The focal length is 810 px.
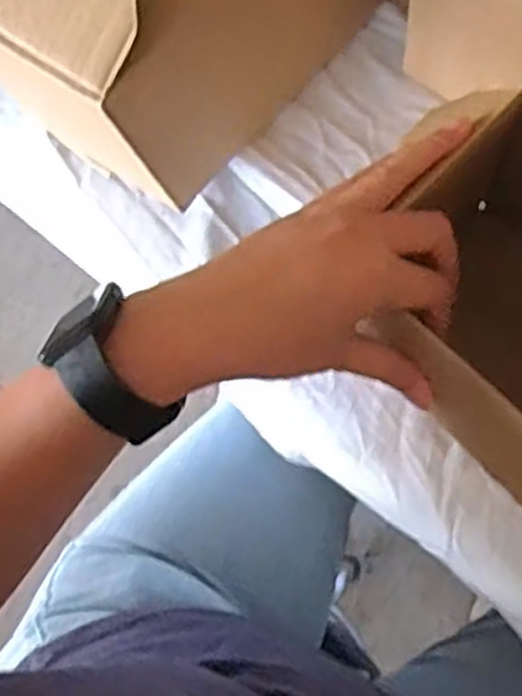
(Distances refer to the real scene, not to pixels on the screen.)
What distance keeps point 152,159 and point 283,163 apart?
123mm

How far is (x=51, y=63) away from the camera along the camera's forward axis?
1.290 ft

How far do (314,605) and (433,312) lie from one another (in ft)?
1.13

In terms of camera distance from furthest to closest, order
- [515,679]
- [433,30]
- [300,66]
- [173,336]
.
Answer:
[515,679]
[300,66]
[433,30]
[173,336]

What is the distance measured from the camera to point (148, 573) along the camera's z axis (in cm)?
59.0

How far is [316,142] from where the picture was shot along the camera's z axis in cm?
53.5

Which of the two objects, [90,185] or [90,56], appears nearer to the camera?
[90,56]

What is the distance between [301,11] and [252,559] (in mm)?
381

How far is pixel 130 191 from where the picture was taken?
22.05 inches

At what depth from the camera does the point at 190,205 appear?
1.778 feet

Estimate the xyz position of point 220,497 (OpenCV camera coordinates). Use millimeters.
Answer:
(-28, 107, 623)

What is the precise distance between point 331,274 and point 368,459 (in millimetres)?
215

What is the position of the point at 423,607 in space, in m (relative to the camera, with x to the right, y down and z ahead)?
(0.216, 0.335, 1.108)

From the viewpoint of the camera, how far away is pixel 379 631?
43.32 inches

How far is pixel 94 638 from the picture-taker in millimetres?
514

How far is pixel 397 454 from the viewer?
0.52 meters

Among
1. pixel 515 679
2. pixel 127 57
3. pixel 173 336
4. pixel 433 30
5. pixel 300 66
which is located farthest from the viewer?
pixel 515 679

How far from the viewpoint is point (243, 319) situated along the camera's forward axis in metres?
0.34

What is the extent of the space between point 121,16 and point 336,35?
0.21 metres

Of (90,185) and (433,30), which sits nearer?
(433,30)

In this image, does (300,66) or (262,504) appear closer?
(300,66)

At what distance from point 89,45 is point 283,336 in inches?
6.86

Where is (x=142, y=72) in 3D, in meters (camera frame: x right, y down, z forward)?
(-0.058, -0.136, 0.394)
